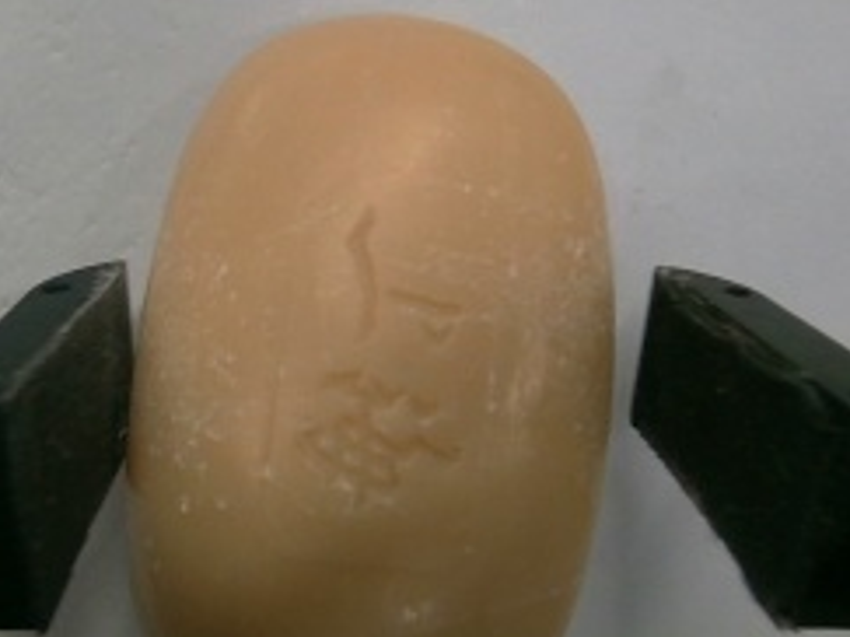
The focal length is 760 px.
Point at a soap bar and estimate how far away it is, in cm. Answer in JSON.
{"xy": [376, 376], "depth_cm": 7.5}
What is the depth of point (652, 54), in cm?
12.0
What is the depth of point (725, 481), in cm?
8.1
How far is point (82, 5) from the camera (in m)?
0.115
